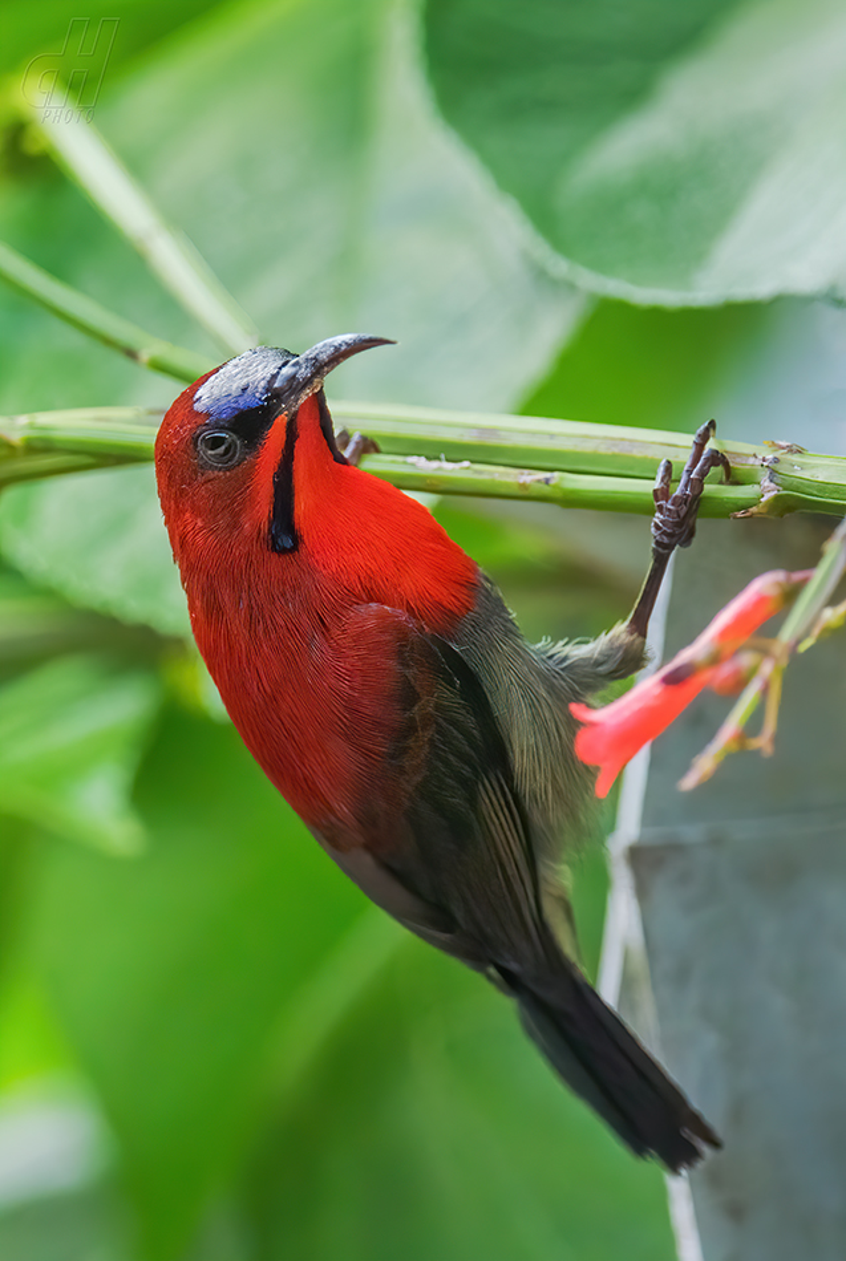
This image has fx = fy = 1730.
the bird depth: 17.2 centimetres
